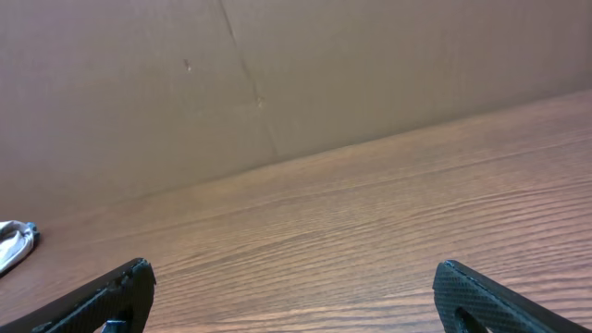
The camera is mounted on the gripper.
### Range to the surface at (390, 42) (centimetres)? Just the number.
54.0

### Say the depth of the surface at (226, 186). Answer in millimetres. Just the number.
627

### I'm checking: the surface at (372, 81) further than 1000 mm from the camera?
no

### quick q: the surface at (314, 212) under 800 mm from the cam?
yes

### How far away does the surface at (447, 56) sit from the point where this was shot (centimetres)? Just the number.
55.0

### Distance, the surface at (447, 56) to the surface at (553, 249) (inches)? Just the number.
15.3

